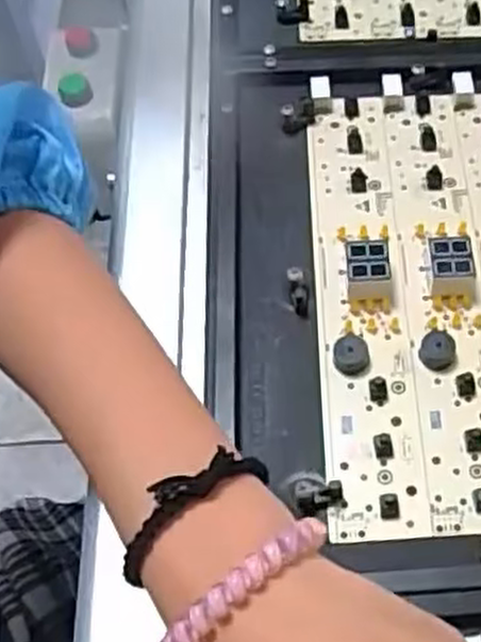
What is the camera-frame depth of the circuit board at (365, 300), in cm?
40.3
